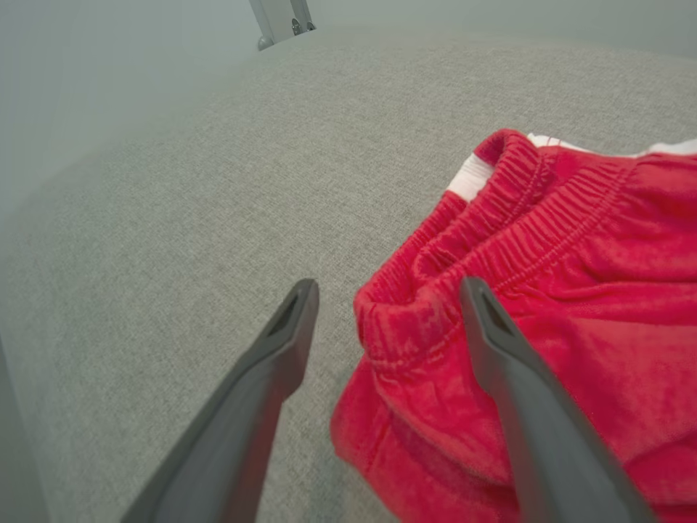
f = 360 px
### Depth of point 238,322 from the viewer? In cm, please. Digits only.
16.8

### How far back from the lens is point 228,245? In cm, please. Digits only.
20.4

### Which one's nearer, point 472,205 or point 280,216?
point 472,205

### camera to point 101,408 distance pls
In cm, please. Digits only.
16.9

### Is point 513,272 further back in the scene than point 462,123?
nope

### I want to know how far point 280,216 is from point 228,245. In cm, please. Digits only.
3.3

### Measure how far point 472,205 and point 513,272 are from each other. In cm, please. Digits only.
3.0

